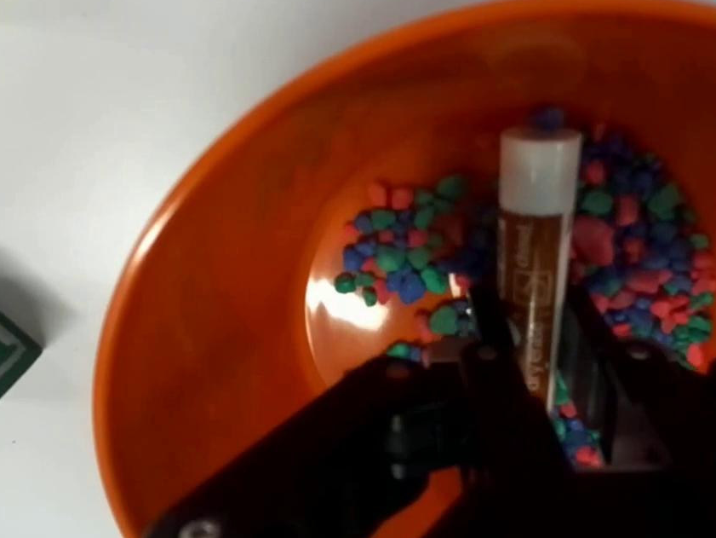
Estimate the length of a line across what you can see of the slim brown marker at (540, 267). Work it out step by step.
Physical size ≈ 1.7 cm
Endpoints: (496, 263), (568, 270)
Size in the image = √((568 − 496)² + (270 − 263)²) = 72 px
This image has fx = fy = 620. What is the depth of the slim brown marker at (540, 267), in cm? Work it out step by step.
Depth = focal length × physical size ÷ size in the image = 620 × 1.7 ÷ 72 = 14.6 cm
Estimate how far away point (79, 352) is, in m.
0.186
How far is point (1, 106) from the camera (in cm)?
15.6
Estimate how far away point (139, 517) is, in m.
0.133
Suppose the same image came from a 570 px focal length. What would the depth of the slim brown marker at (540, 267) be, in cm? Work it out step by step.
Depth = focal length × physical size ÷ size in the image = 570 × 1.7 ÷ 72 = 13.5 cm
